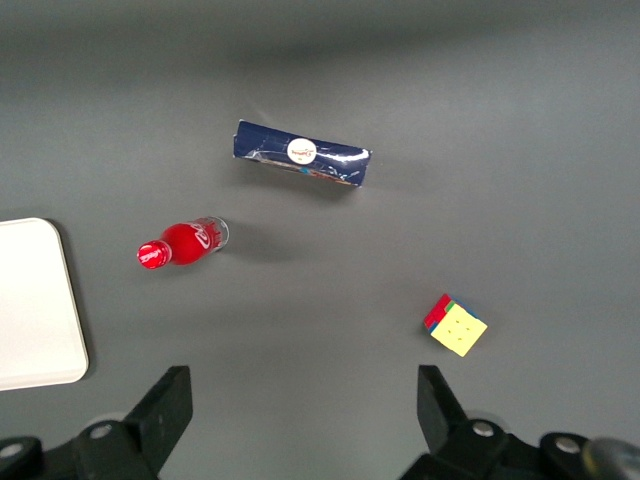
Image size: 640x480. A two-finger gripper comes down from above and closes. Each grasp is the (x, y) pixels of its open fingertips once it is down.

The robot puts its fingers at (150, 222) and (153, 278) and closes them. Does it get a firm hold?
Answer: Yes

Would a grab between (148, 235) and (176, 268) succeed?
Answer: Yes

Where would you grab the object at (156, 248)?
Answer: [[152, 230], [170, 272]]

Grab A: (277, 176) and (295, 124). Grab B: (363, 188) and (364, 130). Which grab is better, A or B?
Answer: A

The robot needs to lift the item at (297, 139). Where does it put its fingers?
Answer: [[298, 176], [308, 130]]

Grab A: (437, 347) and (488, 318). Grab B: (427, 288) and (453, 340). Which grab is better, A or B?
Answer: A

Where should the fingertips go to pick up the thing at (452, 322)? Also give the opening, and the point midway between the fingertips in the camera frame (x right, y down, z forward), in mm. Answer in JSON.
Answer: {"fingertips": [[434, 341], [465, 299]], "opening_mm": 75, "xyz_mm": [181, 116, 555]}

